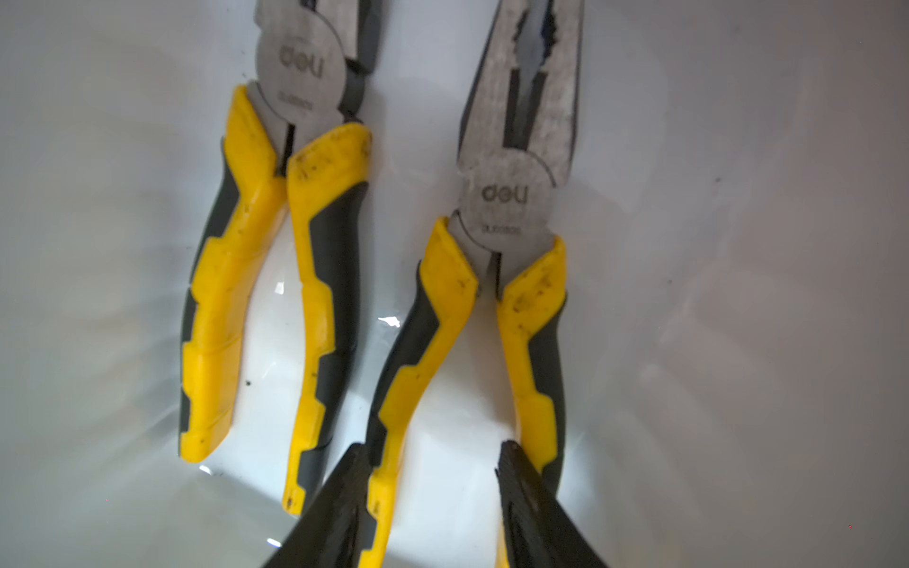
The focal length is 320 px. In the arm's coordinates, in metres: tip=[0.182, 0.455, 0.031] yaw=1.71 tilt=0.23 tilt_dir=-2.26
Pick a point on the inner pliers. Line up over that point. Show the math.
Inner pliers: pixel (511, 197)
Where the gripper would land: (446, 424)
Gap right in the image: about 0.016 m
Gap up in the image: about 0.072 m
Image right, in the arm's axes = (cos(yaw), sin(yaw)) = (cos(1.71), sin(1.71)) = (-0.139, 0.990)
Image up, in the arm's axes = (-sin(yaw), cos(yaw)) = (-0.990, -0.139)
Move = gap right * image right + gap up * image up = 0.016 * (-0.139, 0.990) + 0.072 * (-0.990, -0.139) = (-0.074, 0.006) m
Target = tip + move = (0.182, 0.455) + (-0.074, 0.006) = (0.108, 0.461) m
Length of the move = sqrt((-0.074)^2 + 0.006^2) = 0.074 m
Already lined up (within 0.02 m)? 0.074 >= 0.02, so no
